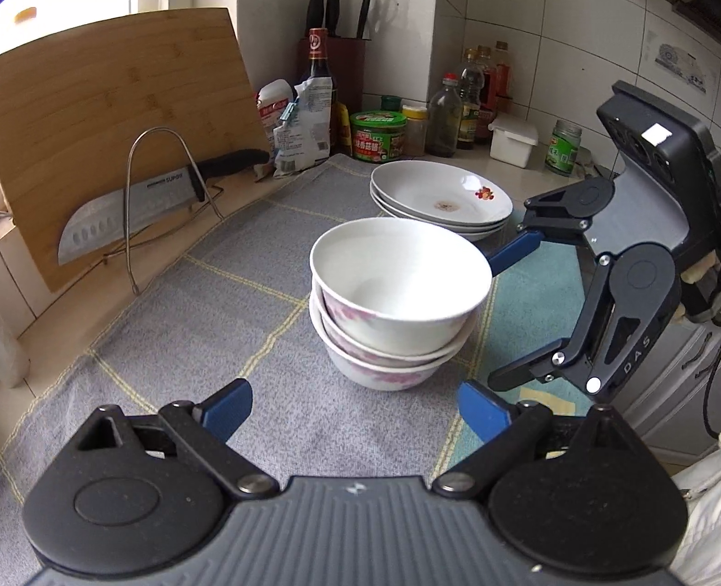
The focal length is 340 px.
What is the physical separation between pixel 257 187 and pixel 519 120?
691mm

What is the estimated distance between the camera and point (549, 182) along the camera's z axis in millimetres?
620

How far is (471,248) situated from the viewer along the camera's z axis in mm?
221

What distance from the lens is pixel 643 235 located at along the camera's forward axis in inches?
5.39

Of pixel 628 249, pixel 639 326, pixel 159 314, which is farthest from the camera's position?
pixel 159 314

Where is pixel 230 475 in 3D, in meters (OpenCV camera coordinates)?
(-0.028, 0.039, 0.061)

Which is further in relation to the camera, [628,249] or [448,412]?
[448,412]

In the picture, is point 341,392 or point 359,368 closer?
point 359,368

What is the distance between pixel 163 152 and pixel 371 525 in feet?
1.26

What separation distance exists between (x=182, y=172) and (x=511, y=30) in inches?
39.36

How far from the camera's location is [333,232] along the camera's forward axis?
0.23 meters

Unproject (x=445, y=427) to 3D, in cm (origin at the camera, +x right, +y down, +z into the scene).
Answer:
(5.9, 9.2, 21.9)

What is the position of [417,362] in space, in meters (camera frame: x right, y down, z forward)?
(0.033, 0.040, 0.192)

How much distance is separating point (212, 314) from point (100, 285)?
0.547ft

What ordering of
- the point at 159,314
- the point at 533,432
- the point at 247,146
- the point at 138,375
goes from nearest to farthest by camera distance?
the point at 533,432, the point at 138,375, the point at 159,314, the point at 247,146

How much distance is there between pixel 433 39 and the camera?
1.699 feet

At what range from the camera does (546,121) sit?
33.58 inches

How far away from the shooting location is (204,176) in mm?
348

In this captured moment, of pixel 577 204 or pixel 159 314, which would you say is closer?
pixel 577 204

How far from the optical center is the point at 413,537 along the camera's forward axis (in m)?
0.04

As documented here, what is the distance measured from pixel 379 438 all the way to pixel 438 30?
71.5cm

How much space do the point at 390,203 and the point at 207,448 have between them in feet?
1.10

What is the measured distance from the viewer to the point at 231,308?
11.54 inches
